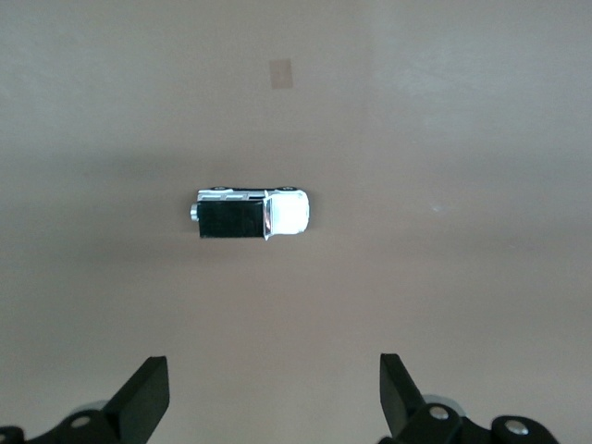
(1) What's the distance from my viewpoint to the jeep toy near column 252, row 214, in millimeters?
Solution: roughly 390 millimeters
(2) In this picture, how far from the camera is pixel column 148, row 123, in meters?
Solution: roughly 0.399 meters
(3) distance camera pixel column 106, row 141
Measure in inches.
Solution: roughly 15.8 inches
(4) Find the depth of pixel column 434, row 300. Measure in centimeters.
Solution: roughly 48.4 centimeters
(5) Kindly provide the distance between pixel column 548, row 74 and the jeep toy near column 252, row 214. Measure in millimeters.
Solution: roughly 369 millimeters
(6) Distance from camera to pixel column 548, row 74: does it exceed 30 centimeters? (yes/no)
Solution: yes
